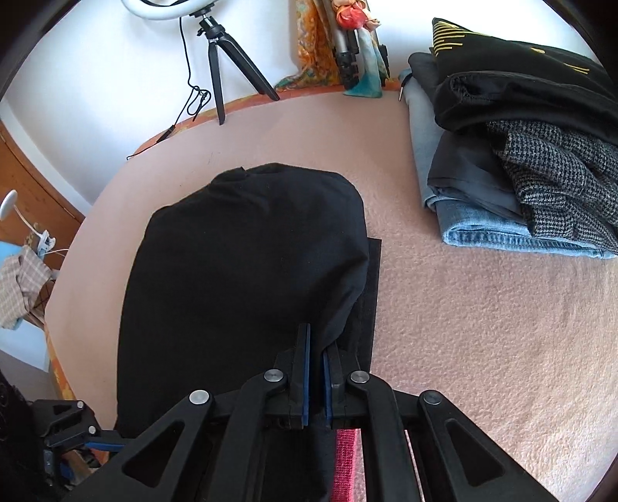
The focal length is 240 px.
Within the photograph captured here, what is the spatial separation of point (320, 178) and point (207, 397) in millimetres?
135

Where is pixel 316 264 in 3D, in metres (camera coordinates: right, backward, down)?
(0.003, -0.130, -0.002)

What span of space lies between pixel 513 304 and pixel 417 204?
0.098 meters

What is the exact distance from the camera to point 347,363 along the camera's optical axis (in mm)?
88

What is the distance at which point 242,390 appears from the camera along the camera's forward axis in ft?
0.228

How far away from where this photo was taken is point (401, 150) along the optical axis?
18.8cm

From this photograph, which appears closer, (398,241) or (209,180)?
(398,241)

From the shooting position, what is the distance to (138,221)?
10.23 inches

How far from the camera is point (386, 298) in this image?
0.436ft

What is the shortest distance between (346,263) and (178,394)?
135 millimetres

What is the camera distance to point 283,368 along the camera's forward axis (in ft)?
0.282

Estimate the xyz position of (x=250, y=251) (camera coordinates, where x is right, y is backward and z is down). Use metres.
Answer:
(-0.037, -0.140, -0.010)

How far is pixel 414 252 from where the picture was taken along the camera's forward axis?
14.2 centimetres

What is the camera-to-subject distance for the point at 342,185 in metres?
0.146

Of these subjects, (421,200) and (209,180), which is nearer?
(421,200)

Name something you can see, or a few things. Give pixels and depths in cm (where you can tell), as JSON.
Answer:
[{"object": "red strip", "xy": [345, 459], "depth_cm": 9.3}, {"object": "tripod", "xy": [242, 61]}, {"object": "blanket", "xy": [463, 328], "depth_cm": 11.2}]

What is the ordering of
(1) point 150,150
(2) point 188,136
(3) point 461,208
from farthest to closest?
(1) point 150,150
(2) point 188,136
(3) point 461,208

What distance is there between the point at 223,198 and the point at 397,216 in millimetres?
122
